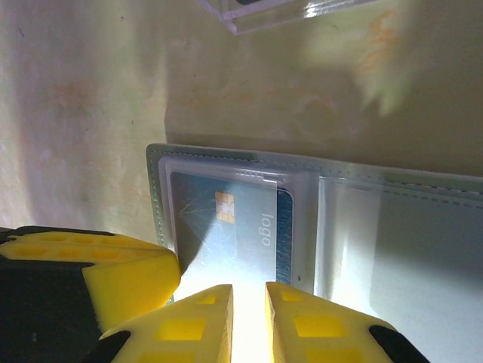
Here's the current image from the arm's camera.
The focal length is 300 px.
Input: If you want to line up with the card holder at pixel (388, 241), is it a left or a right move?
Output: right
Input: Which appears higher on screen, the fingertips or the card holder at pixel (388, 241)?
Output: the card holder at pixel (388, 241)
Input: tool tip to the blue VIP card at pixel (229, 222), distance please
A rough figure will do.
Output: 3 cm
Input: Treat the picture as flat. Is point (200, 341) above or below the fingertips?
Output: below
